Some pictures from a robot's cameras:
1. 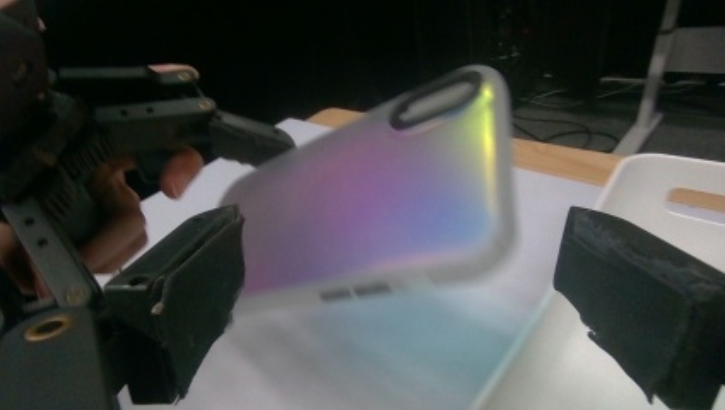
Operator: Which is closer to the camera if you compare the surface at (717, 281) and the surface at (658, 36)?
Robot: surface at (717, 281)
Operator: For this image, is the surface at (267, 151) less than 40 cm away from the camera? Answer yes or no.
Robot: yes
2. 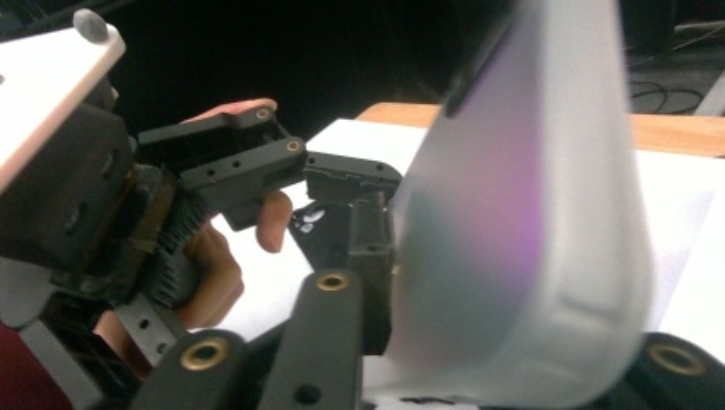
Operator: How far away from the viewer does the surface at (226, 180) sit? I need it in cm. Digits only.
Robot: 14.2
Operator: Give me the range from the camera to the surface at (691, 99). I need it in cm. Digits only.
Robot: 132.7
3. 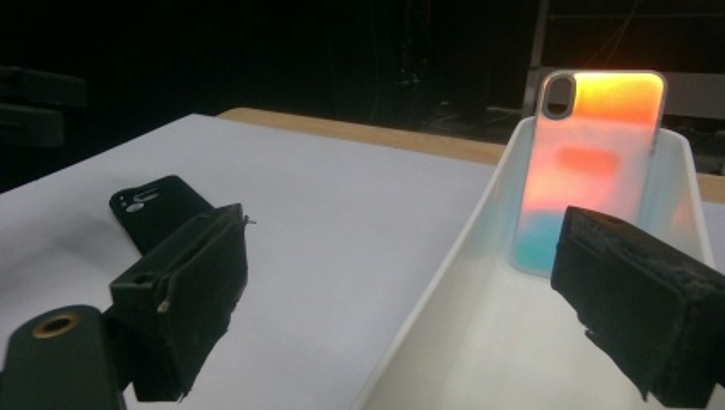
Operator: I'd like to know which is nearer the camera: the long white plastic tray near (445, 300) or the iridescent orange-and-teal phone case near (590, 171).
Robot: long white plastic tray
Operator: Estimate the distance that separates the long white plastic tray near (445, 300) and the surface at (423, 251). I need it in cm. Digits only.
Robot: 14.3
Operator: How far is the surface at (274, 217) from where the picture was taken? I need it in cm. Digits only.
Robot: 36.6
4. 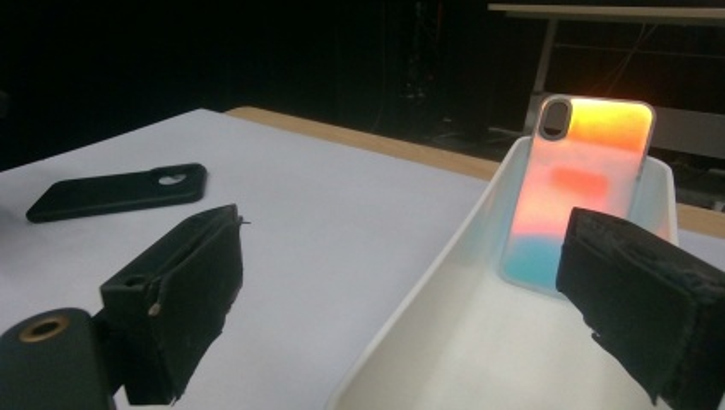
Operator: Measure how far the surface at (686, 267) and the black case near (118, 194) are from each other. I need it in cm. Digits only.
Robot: 45.5
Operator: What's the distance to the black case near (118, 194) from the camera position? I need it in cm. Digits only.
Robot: 39.2
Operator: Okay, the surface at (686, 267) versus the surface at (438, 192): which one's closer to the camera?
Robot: surface at (686, 267)
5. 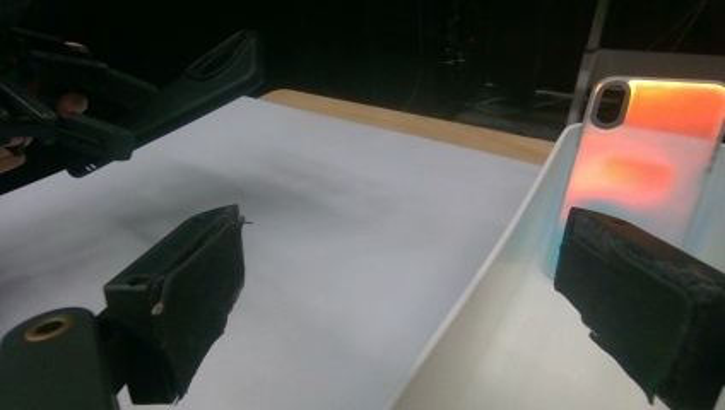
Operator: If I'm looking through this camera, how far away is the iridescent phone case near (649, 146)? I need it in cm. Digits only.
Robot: 24.2
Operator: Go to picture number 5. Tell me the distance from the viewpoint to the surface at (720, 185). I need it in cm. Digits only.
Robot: 22.5
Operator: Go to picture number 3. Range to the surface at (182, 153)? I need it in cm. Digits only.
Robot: 51.7
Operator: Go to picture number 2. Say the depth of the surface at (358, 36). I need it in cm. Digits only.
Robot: 149.1
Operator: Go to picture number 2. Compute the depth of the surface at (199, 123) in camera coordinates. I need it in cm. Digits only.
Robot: 14.9
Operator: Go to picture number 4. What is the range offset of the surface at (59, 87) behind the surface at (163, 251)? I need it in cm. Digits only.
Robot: 89.4
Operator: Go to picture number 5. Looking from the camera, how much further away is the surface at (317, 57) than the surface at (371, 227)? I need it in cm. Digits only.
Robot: 122.2
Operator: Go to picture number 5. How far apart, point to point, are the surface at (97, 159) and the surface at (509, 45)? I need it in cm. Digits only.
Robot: 192.1
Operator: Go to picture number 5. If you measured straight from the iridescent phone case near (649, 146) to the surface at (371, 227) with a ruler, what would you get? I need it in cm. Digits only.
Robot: 21.5
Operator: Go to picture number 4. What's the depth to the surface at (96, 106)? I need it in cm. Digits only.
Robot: 105.9
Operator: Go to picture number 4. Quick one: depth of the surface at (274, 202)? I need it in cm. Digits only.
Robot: 39.5
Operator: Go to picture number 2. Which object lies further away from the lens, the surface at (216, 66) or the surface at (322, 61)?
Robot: surface at (322, 61)
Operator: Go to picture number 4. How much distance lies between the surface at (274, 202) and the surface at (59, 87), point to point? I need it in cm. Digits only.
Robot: 94.8
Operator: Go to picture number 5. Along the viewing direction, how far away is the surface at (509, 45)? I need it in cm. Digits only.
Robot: 178.8
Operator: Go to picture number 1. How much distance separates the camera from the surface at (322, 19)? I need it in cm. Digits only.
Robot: 148.3
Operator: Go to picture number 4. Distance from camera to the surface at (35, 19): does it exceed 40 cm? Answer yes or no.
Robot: yes
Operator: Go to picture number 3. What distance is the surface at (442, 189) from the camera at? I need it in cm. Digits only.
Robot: 38.3
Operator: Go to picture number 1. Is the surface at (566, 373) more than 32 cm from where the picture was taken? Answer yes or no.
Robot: no
